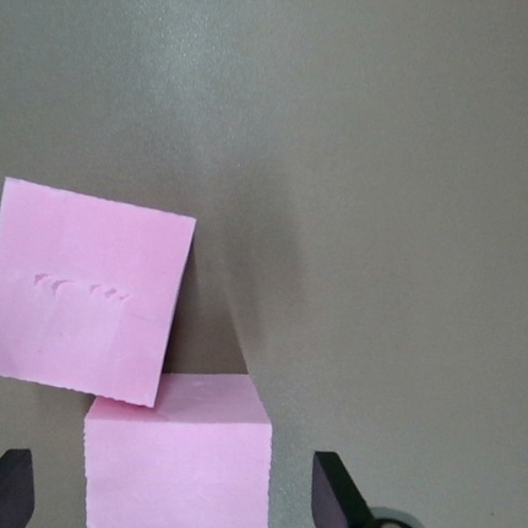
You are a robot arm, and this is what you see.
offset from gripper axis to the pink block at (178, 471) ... right 0.1 inches, up 0.2 inches
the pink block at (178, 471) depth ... 6.2 inches
